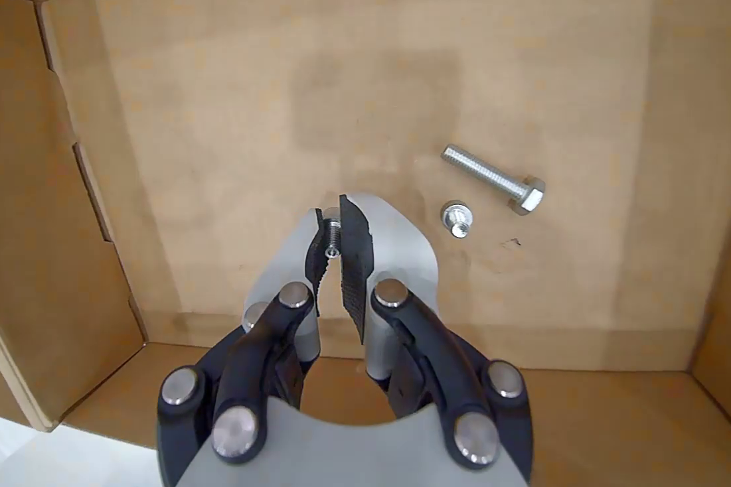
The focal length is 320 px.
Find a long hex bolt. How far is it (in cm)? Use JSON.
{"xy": [494, 180], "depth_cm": 12.1}
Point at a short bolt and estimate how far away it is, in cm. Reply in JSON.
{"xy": [455, 219], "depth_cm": 13.2}
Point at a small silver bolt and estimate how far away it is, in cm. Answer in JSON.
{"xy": [332, 237], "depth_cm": 12.3}
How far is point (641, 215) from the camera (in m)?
0.121
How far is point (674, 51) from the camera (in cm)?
10.1
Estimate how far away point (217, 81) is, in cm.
14.1
